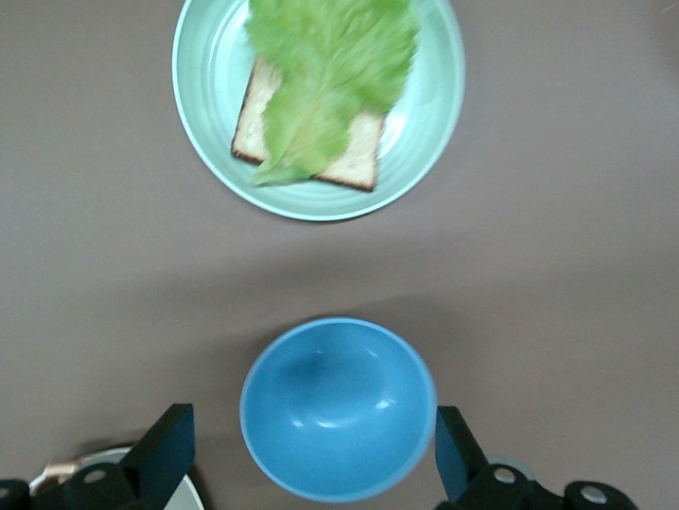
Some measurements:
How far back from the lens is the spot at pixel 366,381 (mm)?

Maybe 322mm.

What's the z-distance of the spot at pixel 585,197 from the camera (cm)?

Around 32.9cm.

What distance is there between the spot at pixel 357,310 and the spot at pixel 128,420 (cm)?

About 20.0cm apart.

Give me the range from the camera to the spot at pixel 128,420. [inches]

The depth is 12.7in.

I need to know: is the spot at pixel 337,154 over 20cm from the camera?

yep

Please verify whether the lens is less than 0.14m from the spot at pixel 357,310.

nope

